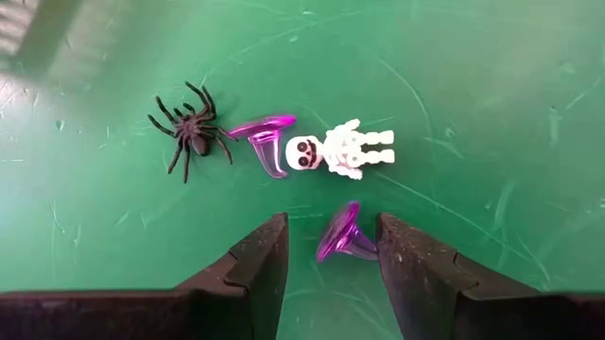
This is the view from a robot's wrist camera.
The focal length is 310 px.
[request] Suppose someone mistakenly exchanged the positions of the black spider at 194,136 and the small purple plastic trinket at 345,240. Would the small purple plastic trinket at 345,240 end up on the left or right of the black spider at 194,136 from this camera's view?
[reply] left
[request] If the image is revealed gradually from the bottom up, which of the black spider at 194,136 or the small purple plastic trinket at 345,240 appears last?
[reply] the black spider
[request] In a mirror-image copy of this photo, is the black spider at 194,136 to the left or right of the white skeleton at 338,151?
[reply] right
